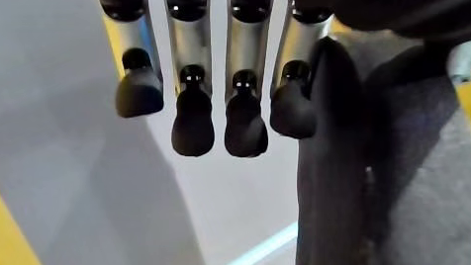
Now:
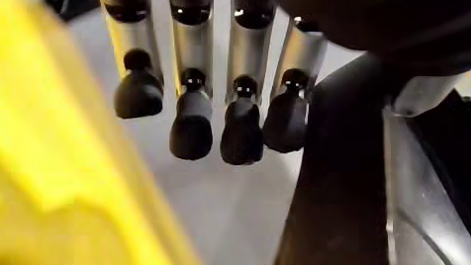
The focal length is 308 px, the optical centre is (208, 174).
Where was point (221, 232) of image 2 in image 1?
[86, 164]
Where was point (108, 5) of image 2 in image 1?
on the gripper
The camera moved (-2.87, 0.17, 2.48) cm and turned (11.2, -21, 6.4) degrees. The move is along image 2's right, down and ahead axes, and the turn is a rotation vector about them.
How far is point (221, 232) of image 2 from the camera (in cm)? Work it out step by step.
Same point in image 1: (86, 164)
Lens distortion: small
With the camera's turn undone = (86, 164) rotated by (-11.2, 21, -6.4) degrees = (207, 231)
Disparity in x = 207 − 221 = -14 px
Pixels from centre = 207 − 208 = -1 px
Depth = (focal length × move right − pixels from centre × move ahead) / disparity = (308 × (-2.87) − (-1) × 2.48) / (-14) = (-883.96 − (-2.48)) / (-14) = -881.48 / (-14) = 63.0 cm
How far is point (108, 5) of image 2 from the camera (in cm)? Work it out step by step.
Same point in image 1: it moves with the camera, so can't triangulate
Depth by eye ≈ 9.6 cm
